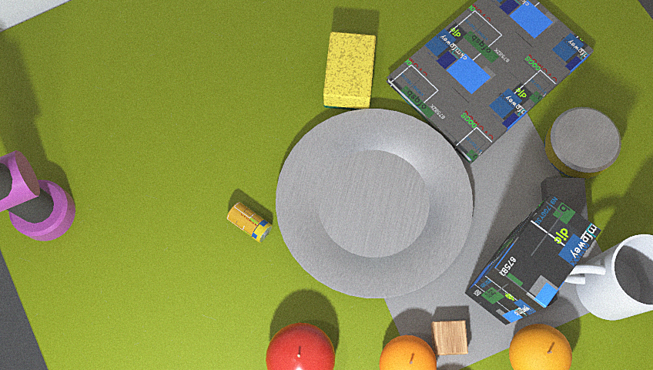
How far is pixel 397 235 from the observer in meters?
0.85

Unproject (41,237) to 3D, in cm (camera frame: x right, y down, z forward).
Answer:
(-33.8, 6.2, 83.3)

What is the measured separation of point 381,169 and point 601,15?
37.0cm

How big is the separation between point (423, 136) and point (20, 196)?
1.533 ft

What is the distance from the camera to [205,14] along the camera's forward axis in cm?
94.5

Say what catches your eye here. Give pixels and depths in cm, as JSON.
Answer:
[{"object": "block", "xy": [449, 338], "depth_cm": 79.1}, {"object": "book", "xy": [488, 71], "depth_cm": 89.9}]

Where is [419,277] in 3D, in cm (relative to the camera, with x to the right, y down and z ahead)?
(10.9, 10.8, 82.1)

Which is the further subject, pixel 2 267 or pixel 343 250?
pixel 2 267

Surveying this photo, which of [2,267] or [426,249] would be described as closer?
[426,249]

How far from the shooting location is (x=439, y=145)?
2.851 feet

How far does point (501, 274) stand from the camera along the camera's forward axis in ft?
2.21

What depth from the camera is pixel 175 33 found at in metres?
0.94

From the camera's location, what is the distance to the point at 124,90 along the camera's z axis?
0.91 metres

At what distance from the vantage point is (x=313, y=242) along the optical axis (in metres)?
0.84

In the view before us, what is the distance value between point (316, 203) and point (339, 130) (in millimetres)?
98

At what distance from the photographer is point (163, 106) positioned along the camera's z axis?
0.91m

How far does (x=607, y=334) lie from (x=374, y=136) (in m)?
0.36

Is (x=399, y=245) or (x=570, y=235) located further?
(x=399, y=245)
